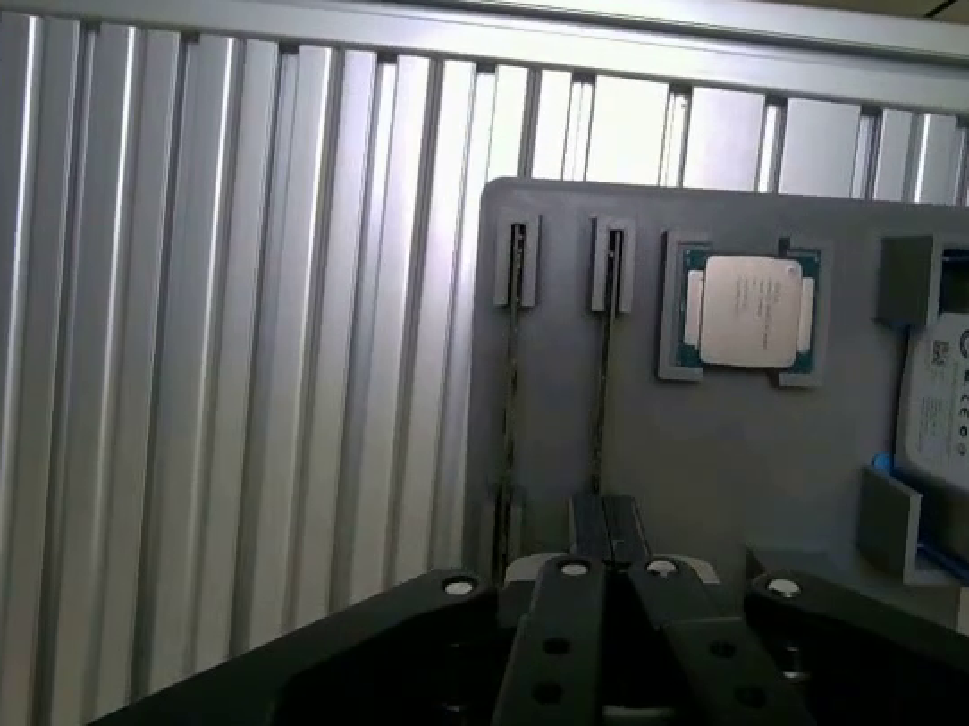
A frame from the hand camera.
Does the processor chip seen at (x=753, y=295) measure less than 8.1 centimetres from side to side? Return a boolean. true
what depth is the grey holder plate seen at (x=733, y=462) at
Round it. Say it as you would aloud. twenty-eight centimetres
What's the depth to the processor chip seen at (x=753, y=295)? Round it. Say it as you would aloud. twenty-seven centimetres
